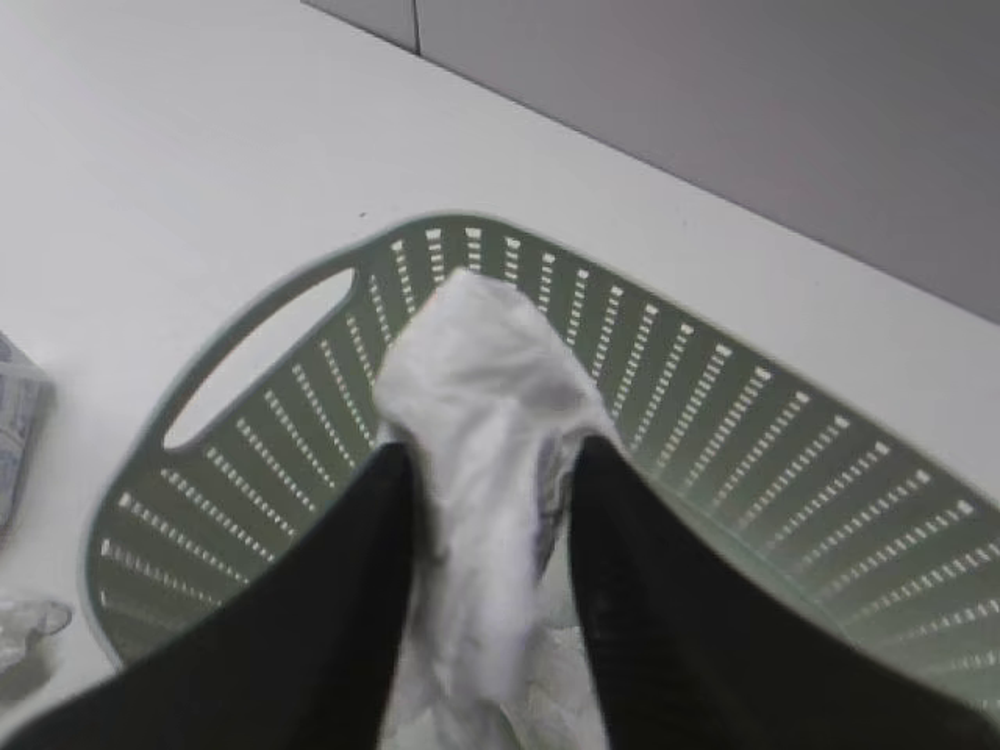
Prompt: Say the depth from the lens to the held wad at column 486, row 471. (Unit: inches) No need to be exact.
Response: 5

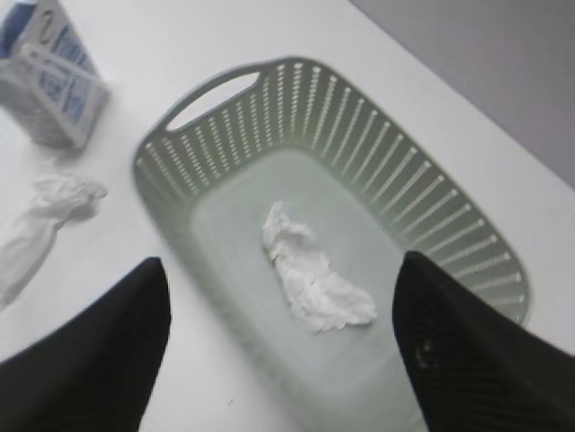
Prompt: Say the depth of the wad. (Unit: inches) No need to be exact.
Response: 12

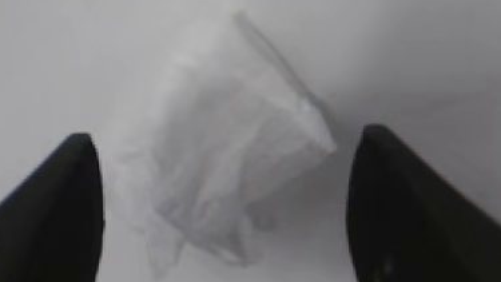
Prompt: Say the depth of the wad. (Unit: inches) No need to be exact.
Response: 7

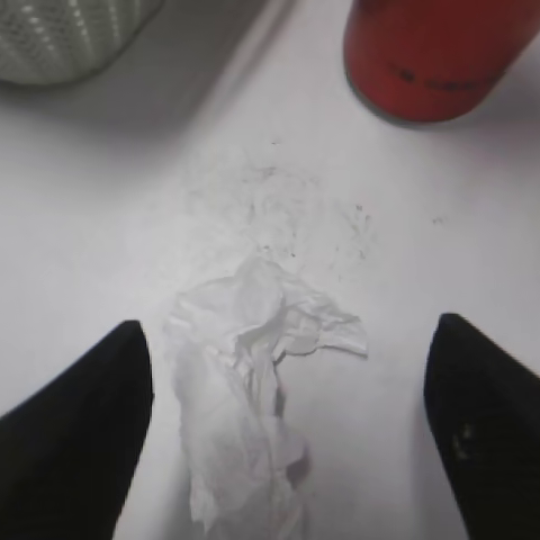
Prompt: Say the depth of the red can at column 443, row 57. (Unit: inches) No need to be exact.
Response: 6

